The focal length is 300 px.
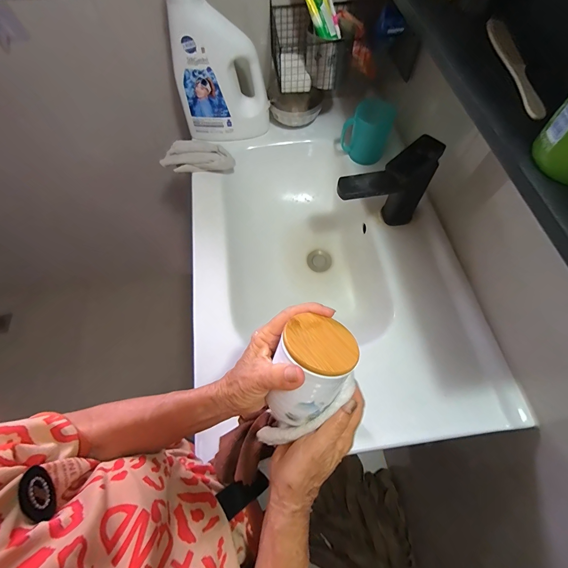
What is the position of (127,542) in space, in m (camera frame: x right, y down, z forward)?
(-0.116, 0.192, 0.225)

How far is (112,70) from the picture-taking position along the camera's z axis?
0.790 metres

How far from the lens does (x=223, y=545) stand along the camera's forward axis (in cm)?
29.2

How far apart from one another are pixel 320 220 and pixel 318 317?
509mm

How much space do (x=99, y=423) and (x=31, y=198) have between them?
4.542 feet

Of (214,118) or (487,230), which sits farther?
(214,118)

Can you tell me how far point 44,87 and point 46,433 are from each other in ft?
3.257

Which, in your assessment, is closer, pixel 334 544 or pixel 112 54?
pixel 112 54

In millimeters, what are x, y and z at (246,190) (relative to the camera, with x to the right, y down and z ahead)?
(-91, -225, 729)

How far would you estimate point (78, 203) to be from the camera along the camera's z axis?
1.327 metres

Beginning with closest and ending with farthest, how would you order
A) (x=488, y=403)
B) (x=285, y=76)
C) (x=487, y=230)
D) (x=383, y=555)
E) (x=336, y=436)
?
(x=336, y=436) < (x=488, y=403) < (x=487, y=230) < (x=285, y=76) < (x=383, y=555)

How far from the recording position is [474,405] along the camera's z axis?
0.445m

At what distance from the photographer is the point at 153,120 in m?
1.098

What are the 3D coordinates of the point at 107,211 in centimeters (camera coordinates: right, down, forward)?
(-80.5, -33.2, 138.5)

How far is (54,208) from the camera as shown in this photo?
132.7 centimetres

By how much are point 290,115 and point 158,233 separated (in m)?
1.026

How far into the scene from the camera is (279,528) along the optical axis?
27.3 cm

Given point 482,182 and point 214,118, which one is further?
point 214,118

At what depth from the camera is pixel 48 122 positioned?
3.195 feet

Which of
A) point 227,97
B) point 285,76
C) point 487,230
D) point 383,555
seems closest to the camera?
point 487,230

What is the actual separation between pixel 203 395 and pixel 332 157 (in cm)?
62.3

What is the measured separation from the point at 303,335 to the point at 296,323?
14mm

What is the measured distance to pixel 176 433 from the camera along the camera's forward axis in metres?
0.317
